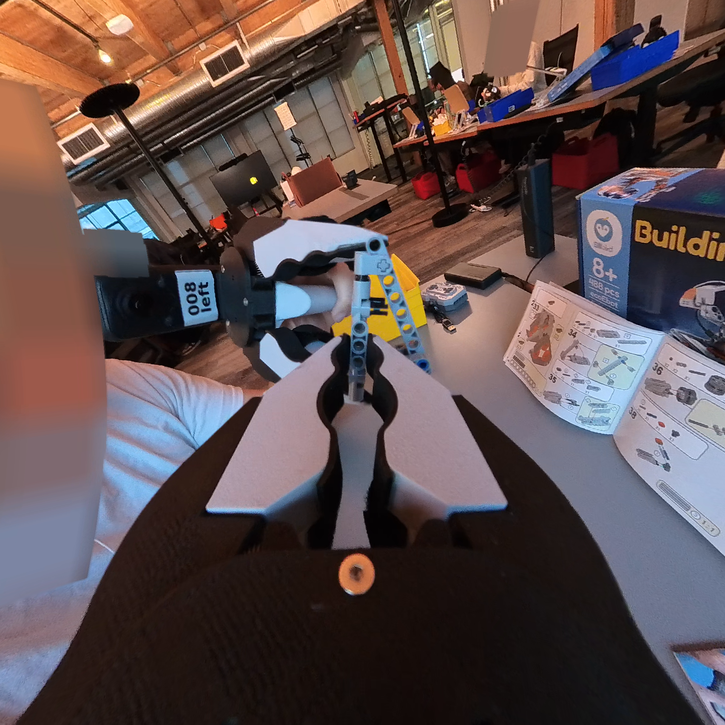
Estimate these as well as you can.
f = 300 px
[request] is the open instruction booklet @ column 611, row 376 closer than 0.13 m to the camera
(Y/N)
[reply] N
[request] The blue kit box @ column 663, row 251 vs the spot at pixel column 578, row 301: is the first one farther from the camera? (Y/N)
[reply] N
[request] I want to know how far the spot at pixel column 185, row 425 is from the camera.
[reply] approx. 41.1 cm
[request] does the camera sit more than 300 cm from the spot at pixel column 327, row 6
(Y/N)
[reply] Y
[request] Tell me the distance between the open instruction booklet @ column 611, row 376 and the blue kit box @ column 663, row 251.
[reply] approx. 12.2 cm
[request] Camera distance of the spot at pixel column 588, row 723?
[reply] approx. 3.7 cm
